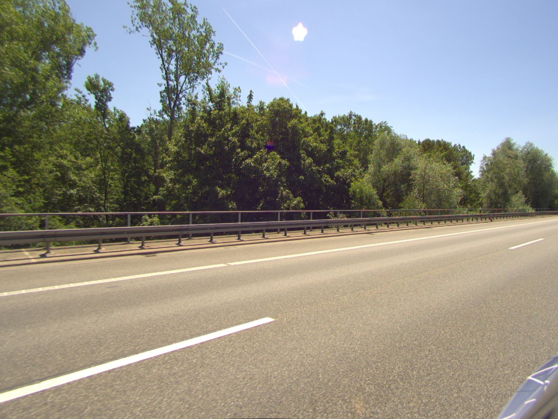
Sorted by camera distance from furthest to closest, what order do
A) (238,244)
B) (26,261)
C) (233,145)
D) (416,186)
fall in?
(416,186)
(233,145)
(238,244)
(26,261)

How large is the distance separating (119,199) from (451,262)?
35183 mm

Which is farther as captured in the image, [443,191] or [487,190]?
[487,190]

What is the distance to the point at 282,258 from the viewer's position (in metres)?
9.69

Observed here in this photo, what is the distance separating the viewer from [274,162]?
2196cm

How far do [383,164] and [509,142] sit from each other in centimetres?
4988

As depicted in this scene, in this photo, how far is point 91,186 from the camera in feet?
118

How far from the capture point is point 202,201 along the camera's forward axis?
1970 centimetres

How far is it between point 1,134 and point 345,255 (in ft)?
103

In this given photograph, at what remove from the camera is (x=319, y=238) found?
15186mm

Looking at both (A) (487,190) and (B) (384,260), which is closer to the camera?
(B) (384,260)

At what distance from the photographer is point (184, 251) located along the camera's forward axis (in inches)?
413

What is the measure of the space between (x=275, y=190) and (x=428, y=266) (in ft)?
45.8

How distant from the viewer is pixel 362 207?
2600 cm

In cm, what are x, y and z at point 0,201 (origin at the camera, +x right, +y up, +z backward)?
(-1688, 48, -2016)

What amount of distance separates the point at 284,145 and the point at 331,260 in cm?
1614

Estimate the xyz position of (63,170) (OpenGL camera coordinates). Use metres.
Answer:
(-20.68, 3.58, -32.18)

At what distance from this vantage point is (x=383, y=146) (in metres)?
45.1

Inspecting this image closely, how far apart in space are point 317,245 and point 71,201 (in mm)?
36133

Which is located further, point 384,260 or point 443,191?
point 443,191

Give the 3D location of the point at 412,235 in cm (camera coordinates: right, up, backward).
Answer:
(648, -123, -1720)

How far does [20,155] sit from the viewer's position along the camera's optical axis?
25.7 m

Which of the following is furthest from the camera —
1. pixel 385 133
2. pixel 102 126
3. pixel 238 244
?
pixel 385 133
